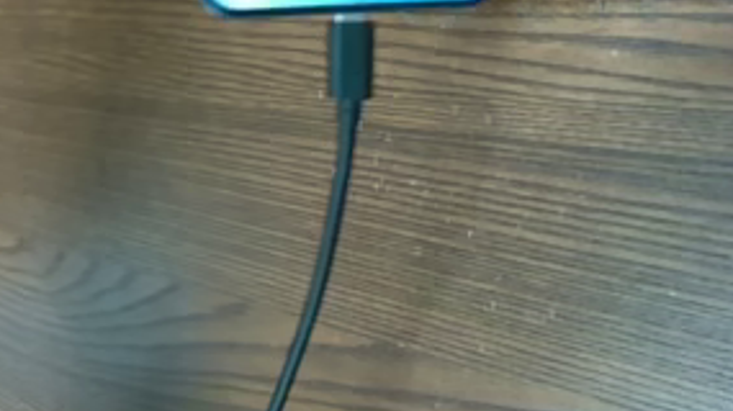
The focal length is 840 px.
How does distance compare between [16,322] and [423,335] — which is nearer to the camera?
[423,335]

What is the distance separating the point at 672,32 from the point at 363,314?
164 millimetres

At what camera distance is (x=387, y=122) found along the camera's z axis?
307 mm

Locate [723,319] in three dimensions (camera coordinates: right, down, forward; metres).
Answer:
(0.107, 0.034, 0.255)

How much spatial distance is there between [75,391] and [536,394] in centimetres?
29.9

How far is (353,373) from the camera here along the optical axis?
0.354m

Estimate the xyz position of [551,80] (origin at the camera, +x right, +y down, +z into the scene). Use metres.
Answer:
(0.059, -0.040, 0.265)

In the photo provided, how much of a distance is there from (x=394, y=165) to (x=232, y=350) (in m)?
0.139

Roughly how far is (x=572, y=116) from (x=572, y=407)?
0.337 ft

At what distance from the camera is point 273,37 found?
327 millimetres

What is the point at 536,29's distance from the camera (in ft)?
0.864

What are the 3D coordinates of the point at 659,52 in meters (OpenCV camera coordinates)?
(0.085, -0.045, 0.243)

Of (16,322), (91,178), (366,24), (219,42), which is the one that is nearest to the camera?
(366,24)

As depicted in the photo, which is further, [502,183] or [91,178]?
[91,178]

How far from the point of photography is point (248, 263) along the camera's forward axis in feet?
1.223

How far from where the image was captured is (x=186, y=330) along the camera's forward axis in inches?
16.23

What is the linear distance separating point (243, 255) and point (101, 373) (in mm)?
151

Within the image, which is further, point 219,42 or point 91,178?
point 91,178

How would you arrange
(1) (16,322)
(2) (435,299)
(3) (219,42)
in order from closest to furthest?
1. (2) (435,299)
2. (3) (219,42)
3. (1) (16,322)

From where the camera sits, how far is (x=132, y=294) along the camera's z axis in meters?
0.431

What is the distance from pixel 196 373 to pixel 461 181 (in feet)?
0.629

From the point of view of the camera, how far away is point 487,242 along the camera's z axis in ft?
0.974

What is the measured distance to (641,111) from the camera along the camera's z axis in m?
0.251
